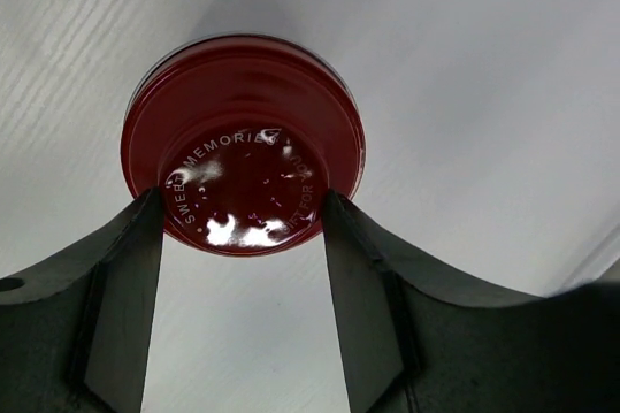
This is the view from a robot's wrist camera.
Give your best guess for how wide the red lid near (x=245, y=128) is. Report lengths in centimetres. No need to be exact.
Just about 8 centimetres.
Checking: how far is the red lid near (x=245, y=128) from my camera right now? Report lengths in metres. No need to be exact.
About 0.13 metres from the camera.
